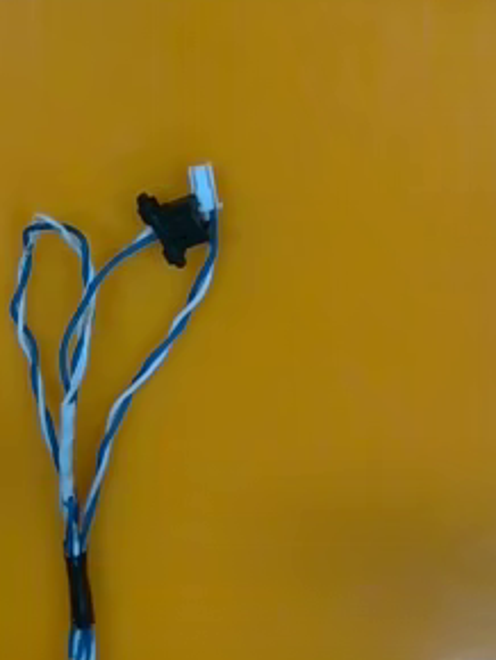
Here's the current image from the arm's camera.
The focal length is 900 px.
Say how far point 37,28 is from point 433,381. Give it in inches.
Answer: 3.9 inches
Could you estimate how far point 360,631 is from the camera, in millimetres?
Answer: 197 millimetres
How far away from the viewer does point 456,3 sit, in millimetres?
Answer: 158 millimetres
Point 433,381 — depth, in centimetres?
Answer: 17.9 centimetres
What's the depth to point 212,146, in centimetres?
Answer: 16.4 centimetres
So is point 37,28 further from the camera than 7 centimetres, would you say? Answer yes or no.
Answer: yes
